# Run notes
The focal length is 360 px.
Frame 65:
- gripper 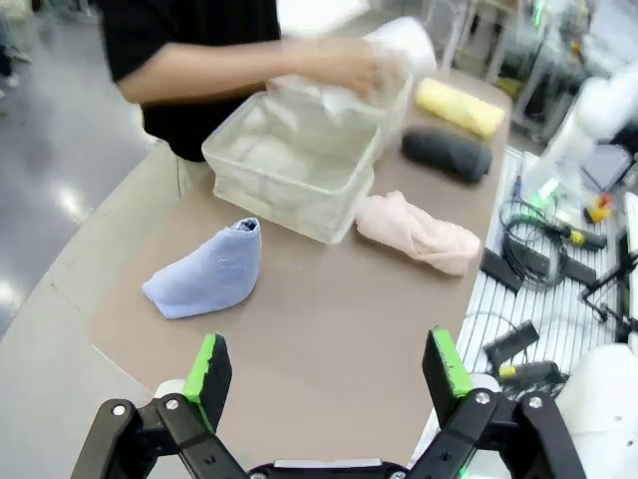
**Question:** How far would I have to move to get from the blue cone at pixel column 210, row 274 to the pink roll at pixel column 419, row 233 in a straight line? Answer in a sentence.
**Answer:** Taking depth into account, the blue cone at pixel column 210, row 274 and the pink roll at pixel column 419, row 233 are 34.5 cm apart.

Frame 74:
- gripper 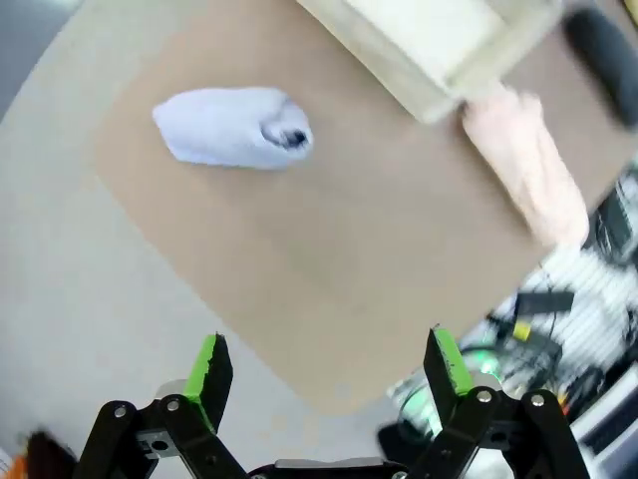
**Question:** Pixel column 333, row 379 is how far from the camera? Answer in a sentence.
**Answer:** Looking through the camera, pixel column 333, row 379 is about 53.1 cm away.

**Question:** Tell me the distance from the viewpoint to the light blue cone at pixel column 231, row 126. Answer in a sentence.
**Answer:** The scene depth at the light blue cone at pixel column 231, row 126 is 31.1 cm.

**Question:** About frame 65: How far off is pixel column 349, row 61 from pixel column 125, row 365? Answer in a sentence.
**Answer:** The direct distance between pixel column 125, row 365 and pixel column 349, row 61 works out to 59.9 cm.

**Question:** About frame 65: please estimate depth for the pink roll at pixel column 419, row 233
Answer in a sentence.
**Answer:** The camera is separated from the pink roll at pixel column 419, row 233 by 59.8 cm.

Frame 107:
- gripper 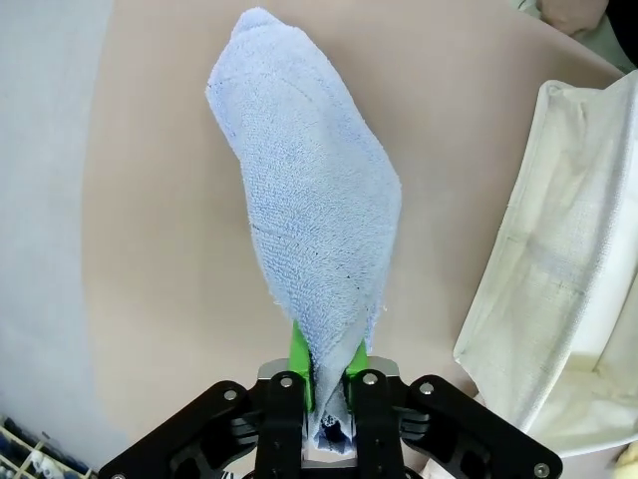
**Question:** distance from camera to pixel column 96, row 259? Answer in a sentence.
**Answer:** Pixel column 96, row 259 lies at roughly 32.2 cm from the camera.

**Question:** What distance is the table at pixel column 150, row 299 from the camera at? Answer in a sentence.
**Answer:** The table at pixel column 150, row 299 appears at a camera distance of 33.2 cm.

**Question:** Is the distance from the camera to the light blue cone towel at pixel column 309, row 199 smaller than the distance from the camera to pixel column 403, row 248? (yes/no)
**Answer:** Yes

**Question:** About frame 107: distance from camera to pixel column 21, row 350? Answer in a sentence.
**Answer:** Pixel column 21, row 350 has a depth from the camera of 144.8 cm.

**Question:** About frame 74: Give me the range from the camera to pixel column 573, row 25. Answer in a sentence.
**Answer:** The z-distance from the camera to pixel column 573, row 25 is 36.4 cm.

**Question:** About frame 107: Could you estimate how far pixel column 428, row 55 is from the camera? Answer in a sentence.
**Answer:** From where the picture was taken, pixel column 428, row 55 is about 24.3 cm away.

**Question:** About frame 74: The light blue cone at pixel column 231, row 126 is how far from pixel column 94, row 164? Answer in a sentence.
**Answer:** The vector from pixel column 94, row 164 to the light blue cone at pixel column 231, row 126 has a length of 29.5 cm.

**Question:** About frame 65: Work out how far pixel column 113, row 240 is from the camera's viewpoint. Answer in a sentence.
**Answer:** The distance from the camera to pixel column 113, row 240 is 163.5 cm.

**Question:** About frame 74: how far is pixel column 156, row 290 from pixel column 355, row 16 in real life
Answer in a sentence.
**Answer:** Pixel column 156, row 290 lies at a distance from pixel column 355, row 16 of about 137.2 cm.

